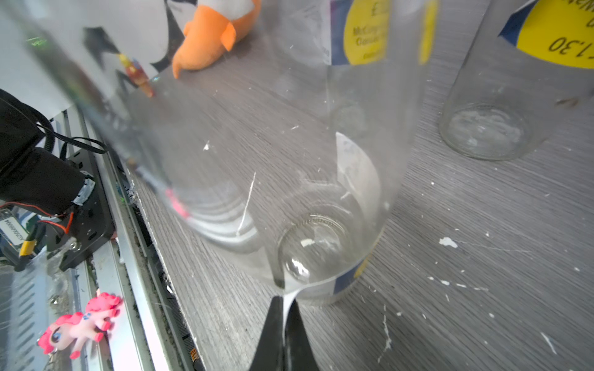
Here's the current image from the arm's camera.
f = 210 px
- the point at (511, 187) distance from viewpoint: 16.0 centimeters
- the point at (82, 185) camera depth: 26.1 centimeters
- sensor-to-point at (484, 188) distance: 16.4 centimeters
- front-most of the point at (191, 288), the point at (153, 191): the point at (191, 288)
- the point at (511, 187) to the point at (419, 197) dist: 6.4 centimeters
